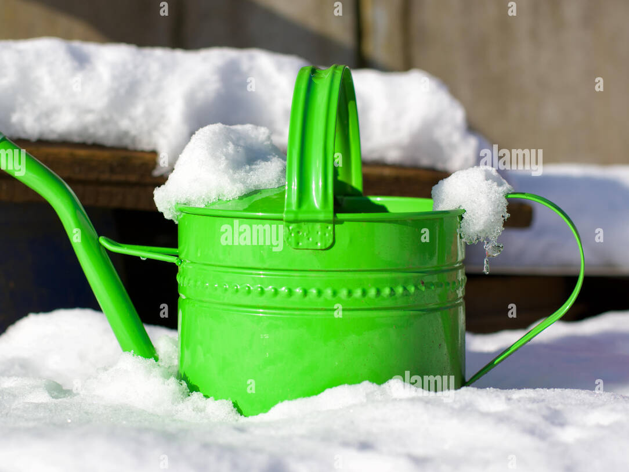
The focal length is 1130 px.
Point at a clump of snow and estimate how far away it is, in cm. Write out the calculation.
Position in the image: (221, 167)
Edges: (154, 194), (274, 146)
Size in pixels = sqrt((274 - 154)^2 + (194 - 146)^2) = 129 px
Physical size: about 8.0 cm
Depth = focal length * physical size / size in pixels = 1130 * 8.0 / 129 = 70.1 cm
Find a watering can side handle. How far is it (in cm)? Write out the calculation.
Position in the image: (557, 311)
Edges: (470, 384), (561, 210)
Size in pixels = sqrt((561 - 470)^2 + (384 - 210)^2) = 196 px
Physical size: about 12.2 cm
Depth = focal length * physical size / size in pixels = 1130 * 12.2 / 196 = 70.3 cm
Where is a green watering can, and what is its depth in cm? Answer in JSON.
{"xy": [282, 265], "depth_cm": 65.5}
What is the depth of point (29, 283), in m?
0.923
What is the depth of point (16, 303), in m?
0.916
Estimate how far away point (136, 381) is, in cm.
70.9
